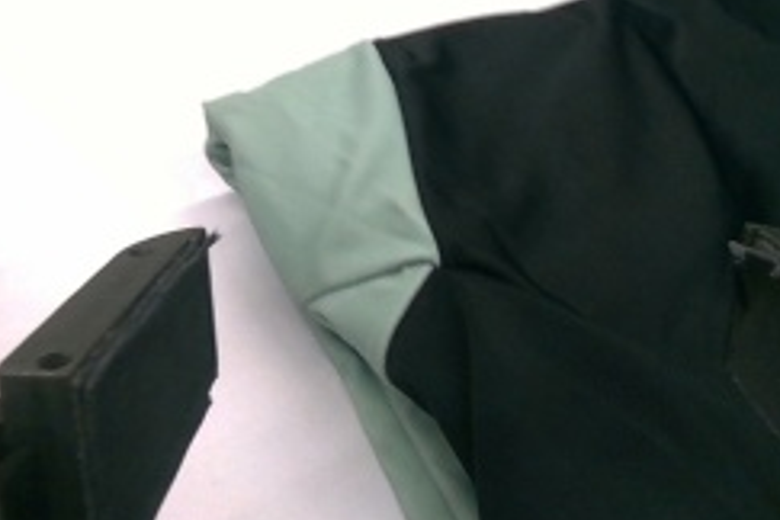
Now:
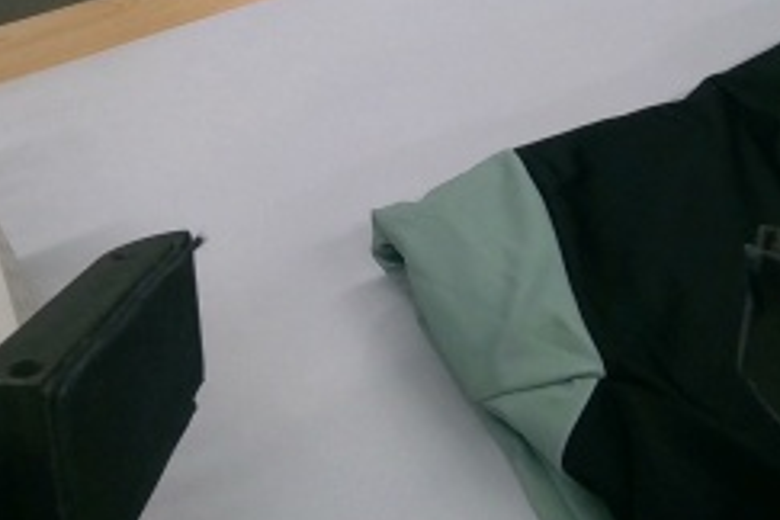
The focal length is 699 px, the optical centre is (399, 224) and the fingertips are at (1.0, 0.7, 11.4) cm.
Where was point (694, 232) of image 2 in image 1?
[567, 124]
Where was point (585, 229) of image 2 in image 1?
[440, 117]
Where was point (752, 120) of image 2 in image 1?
[642, 19]
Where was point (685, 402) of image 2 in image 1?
[532, 291]
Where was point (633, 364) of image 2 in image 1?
[475, 250]
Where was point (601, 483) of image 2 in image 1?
[431, 392]
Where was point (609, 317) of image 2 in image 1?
[454, 203]
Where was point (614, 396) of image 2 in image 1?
[450, 286]
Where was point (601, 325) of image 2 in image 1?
[442, 210]
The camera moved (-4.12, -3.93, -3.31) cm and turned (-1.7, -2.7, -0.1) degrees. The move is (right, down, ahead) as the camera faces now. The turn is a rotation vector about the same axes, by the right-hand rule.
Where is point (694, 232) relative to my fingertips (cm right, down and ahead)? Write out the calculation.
In image 1: (567, 124)
Lens distortion: small
With the camera's turn undone = (567, 124) rotated by (1.7, 2.7, 0.1) degrees = (603, 102)
Shift in y = 102 − 232 = -130 px
Pixels from centre = 102 − 224 = -122 px
Depth = (focal length × move down − pixels from centre × move ahead) / shift = (699 × (-3.93) − (-122) × (-3.31)) / (-130) = (-2747.07 − 403.82) / (-130) = -3150.89 / (-130) = 24.2 cm
Right of the camera = (x − centre x) × depth / focal length = (694 − 399) × 24.2 / 699 = 10.2 cm
Down from the camera = (y − centre y) × depth / focal length = (232 − 224) × 24.2 / 699 = 0.3 cm
Offset = (right, down, depth) − fingertips = (10.2, 0.3, 24.2) − (1.0, 0.7, 11.4) = (9.2, -0.4, 12.8) cm
If I closed now, would that point be between the fingertips? no
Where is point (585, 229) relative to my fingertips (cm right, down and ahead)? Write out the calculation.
In image 1: (440, 117)
Lens distortion: small
With the camera's turn undone = (440, 117) rotated by (1.7, 2.7, 0.1) degrees = (474, 95)
Shift in y = 95 − 229 = -134 px
Pixels from centre = 95 − 224 = -129 px
Depth = (focal length × move down − pixels from centre × move ahead) / shift = (699 × (-3.93) − (-129) × (-3.31)) / (-134) = (-2747.07 − 426.99) / (-134) = -3174.06 / (-134) = 23.7 cm
Right of the camera = (x − centre x) × depth / focal length = (585 − 399) × 23.7 / 699 = 6.3 cm
Down from the camera = (y − centre y) × depth / focal length = (229 − 224) × 23.7 / 699 = 0.2 cm
Offset = (right, down, depth) − fingertips = (6.3, 0.2, 23.7) − (1.0, 0.7, 11.4) = (5.3, -0.5, 12.3) cm
If I closed now, would that point be between the fingertips? no
